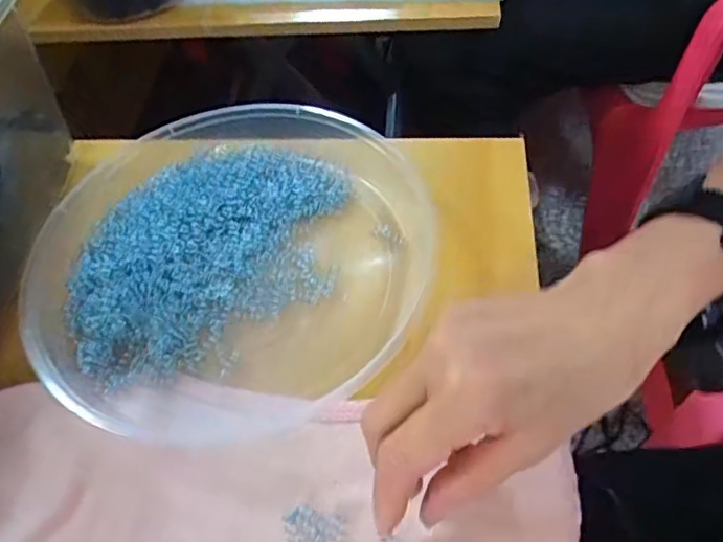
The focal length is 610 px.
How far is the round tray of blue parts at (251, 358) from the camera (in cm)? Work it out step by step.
Opposite edges: (23, 274), (432, 274)
Actual size ≈ 25.2 cm
Size in the image = 432 − 23 = 409 px
Distance from the camera = focal length × actual size / size in the image = 610 × 25.2 / 409 = 37.6 cm
